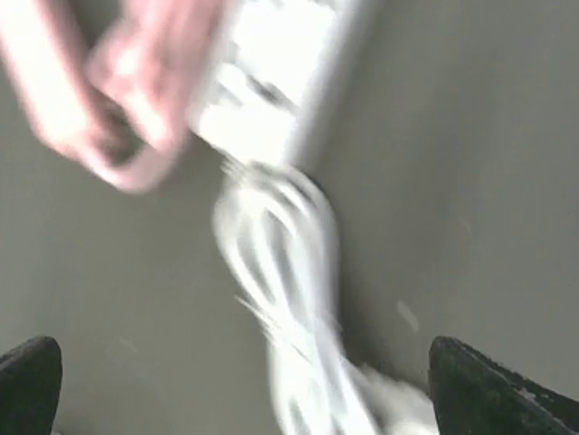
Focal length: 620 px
1. Find the distance between pixel x=248, y=201 and the camera.
a. 144 millimeters b. 296 millimeters
b
2. Can you tell me which is farther away, pixel x=323, y=299 or pixel x=124, y=427?
a. pixel x=323, y=299 b. pixel x=124, y=427
b
3. What's the depth to pixel x=260, y=285?
a. 634 millimeters b. 1354 millimeters c. 2893 millimeters d. 297 millimeters
d
4. For this image, determine the depth of pixel x=338, y=391.
a. 908 millimeters b. 494 millimeters c. 269 millimeters d. 1668 millimeters
c
5. Pixel x=338, y=391 from pixel x=124, y=427, distance?
a. 141 millimeters b. 216 millimeters
a
